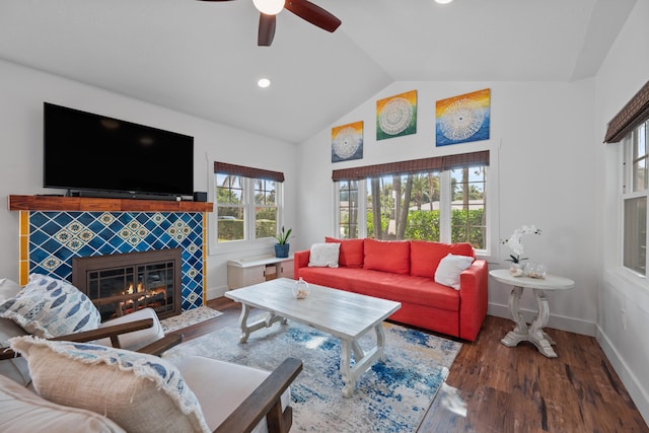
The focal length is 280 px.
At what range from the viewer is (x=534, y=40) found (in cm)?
235

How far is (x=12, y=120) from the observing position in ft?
8.35

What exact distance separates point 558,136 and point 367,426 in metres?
3.32

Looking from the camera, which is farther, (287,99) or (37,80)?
(287,99)

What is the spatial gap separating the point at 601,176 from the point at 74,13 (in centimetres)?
479

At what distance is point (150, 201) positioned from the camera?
3156 millimetres

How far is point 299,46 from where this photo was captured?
3.02 m

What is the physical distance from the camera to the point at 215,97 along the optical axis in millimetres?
3568

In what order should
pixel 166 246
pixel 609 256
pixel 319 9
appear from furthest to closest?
pixel 166 246 > pixel 609 256 > pixel 319 9

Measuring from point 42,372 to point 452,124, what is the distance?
4.05 metres

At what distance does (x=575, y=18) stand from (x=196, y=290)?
4.51 m

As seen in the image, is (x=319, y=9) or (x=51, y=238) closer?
(x=319, y=9)

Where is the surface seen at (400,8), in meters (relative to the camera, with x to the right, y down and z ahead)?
(0.63, -1.73, 2.34)

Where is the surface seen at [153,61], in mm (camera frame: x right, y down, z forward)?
(-1705, -1548, 2816)

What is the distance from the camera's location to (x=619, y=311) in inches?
87.2

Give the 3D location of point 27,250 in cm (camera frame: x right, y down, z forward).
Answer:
(-262, 30, 249)

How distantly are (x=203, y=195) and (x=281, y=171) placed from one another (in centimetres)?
169

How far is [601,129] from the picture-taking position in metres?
2.65

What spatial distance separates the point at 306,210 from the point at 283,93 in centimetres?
211

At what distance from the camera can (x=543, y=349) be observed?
2.43 m

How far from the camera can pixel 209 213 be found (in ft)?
13.2

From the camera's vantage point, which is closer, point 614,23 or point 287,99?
point 614,23

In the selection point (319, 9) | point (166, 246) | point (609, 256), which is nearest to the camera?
point (319, 9)
